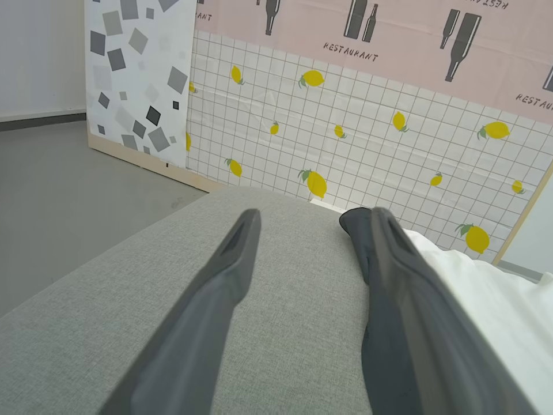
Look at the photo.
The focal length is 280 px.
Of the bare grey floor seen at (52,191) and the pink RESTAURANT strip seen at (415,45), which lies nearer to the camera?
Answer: the pink RESTAURANT strip
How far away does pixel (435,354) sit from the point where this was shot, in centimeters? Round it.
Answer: ~6 centimeters
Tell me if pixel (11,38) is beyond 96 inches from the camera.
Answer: no
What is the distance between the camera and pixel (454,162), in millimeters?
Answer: ~841 millimeters
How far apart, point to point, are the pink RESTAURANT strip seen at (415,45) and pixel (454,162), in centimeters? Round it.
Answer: ~38 centimeters
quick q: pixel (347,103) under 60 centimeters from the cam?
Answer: no
